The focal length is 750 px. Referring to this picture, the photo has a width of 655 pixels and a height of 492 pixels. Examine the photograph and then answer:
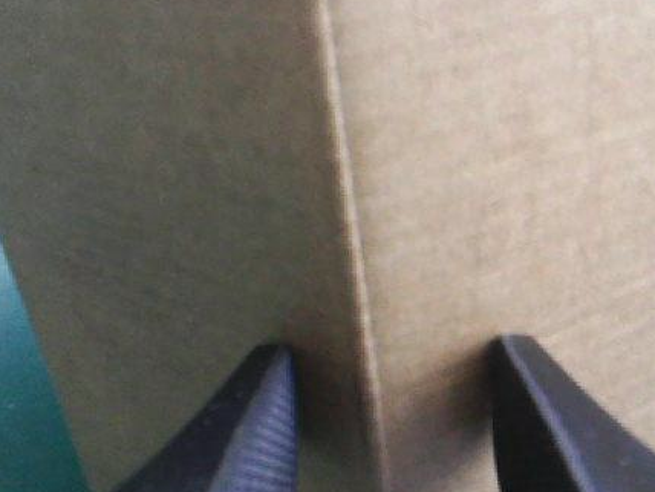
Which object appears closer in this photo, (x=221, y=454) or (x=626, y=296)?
(x=221, y=454)

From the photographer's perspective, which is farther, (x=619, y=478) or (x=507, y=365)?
(x=507, y=365)

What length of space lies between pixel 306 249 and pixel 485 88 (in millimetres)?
33

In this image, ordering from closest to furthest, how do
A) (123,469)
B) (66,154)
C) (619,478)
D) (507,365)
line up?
(619,478) < (507,365) < (66,154) < (123,469)

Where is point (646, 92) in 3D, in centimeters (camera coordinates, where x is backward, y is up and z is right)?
(-11.9, 2.5, 5.2)

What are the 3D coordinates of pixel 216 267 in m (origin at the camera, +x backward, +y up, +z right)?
(-0.126, -0.003, -0.018)

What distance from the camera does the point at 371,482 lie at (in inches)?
4.59

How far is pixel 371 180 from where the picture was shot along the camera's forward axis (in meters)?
0.095

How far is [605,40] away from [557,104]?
0.013 meters

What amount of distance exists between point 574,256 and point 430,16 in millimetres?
51

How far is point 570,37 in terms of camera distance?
106 millimetres

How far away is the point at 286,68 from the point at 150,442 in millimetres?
124

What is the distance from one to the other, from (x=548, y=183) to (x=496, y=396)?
3.3cm

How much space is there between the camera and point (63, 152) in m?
0.156

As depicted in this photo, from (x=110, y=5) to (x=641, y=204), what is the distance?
0.093m

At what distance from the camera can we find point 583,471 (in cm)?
7.9

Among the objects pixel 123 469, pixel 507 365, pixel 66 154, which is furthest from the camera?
pixel 123 469

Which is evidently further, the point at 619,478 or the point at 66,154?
the point at 66,154

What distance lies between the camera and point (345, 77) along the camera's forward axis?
0.089 m

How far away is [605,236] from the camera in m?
0.125

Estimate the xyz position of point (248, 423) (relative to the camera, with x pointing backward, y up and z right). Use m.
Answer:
(-0.093, -0.021, -0.009)

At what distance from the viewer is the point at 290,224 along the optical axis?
104 mm

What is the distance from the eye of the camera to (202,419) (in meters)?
0.095
